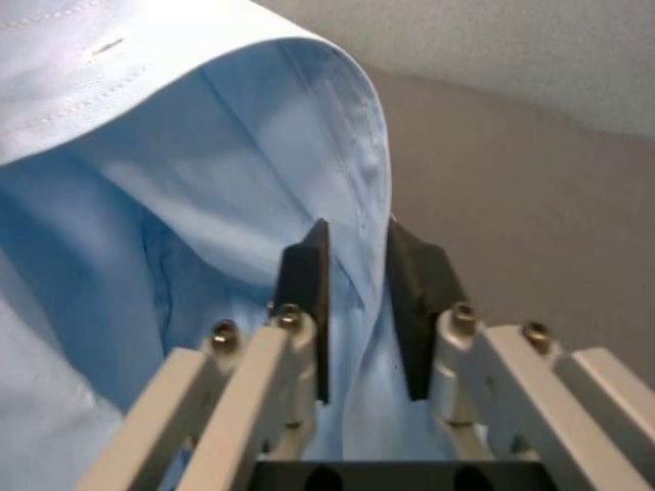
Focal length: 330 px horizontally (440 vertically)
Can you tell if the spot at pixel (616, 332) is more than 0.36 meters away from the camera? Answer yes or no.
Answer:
no
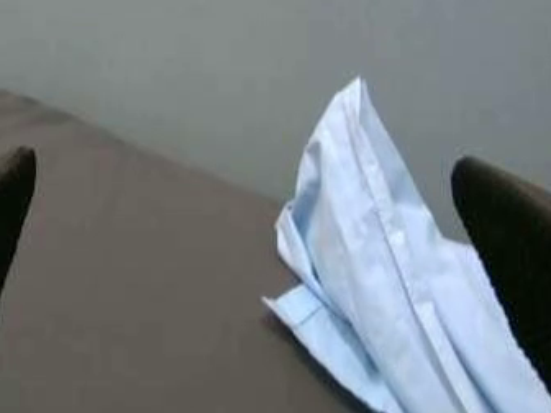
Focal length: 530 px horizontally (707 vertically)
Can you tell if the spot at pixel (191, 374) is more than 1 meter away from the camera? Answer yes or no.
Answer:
no
